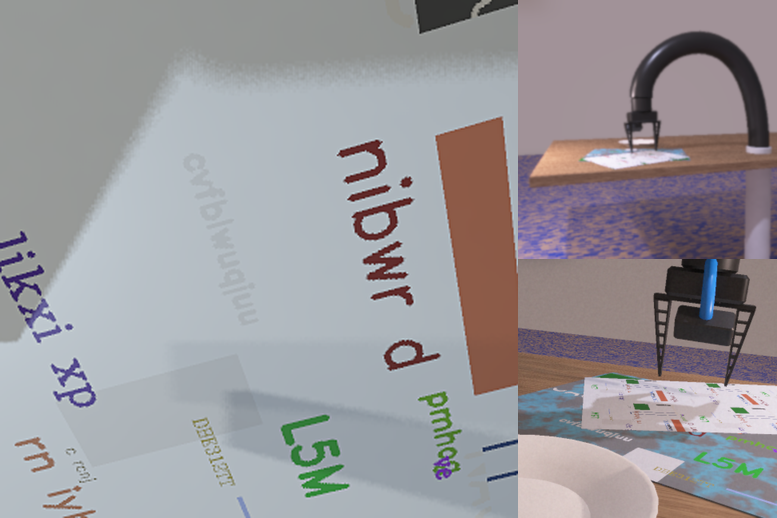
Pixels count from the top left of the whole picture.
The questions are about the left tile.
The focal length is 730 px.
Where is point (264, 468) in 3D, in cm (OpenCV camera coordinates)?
(0.1, 3.7, 13.1)

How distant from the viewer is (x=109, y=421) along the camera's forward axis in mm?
121

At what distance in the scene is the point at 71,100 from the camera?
90mm

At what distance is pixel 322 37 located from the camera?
0.089 metres

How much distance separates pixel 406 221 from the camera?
0.346 ft

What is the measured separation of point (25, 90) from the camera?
0.089 meters

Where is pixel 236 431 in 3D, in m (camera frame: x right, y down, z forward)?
(-0.004, 0.029, 0.125)

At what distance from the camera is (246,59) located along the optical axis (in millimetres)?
90

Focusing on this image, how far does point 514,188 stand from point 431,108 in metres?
0.018

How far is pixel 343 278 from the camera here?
0.110 m

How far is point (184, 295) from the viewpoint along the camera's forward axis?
0.108 meters

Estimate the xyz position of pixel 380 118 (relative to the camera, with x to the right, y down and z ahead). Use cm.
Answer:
(1.6, -1.8, 9.6)

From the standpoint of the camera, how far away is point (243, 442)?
0.416 feet
